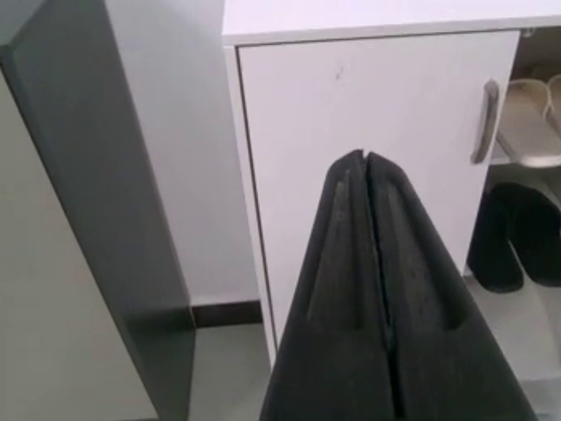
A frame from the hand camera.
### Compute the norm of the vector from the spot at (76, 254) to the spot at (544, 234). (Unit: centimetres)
58.0 cm

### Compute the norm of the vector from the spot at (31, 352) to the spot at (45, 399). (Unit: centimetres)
11.0 cm

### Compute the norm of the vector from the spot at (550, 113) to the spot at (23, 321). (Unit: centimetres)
63.1 cm

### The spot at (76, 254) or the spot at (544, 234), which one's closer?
The spot at (76, 254)

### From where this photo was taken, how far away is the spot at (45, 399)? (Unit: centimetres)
71.9 cm

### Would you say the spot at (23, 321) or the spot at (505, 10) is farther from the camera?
The spot at (23, 321)

